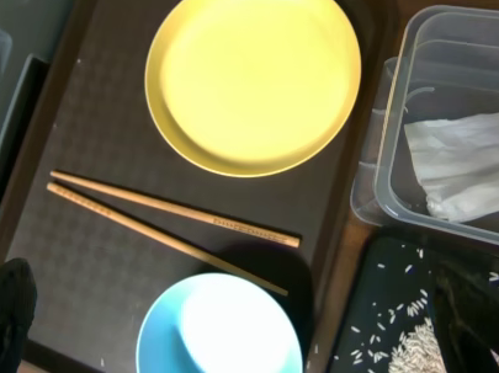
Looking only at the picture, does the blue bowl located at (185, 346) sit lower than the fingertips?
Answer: Yes.
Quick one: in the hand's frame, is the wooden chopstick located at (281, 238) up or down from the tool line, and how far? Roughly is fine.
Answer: It's 13 centimeters down in the gripper's frame.
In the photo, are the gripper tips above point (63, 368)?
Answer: Yes.
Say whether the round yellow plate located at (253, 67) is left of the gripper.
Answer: no
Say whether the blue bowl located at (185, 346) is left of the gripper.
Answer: yes
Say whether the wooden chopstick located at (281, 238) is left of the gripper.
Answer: no
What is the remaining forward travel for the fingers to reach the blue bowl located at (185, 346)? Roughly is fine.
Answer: Approx. 16 centimeters.
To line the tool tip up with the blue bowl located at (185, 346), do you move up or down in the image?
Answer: Looks like down.
